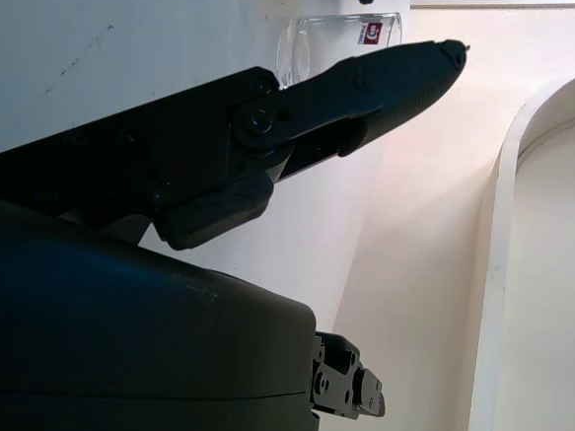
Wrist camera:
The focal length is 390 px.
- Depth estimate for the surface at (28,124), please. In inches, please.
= 4.8
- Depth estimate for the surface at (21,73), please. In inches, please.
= 4.6
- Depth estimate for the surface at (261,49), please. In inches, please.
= 9.6
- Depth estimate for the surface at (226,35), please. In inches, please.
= 8.2
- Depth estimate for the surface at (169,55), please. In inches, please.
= 6.8
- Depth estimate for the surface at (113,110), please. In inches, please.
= 6.0
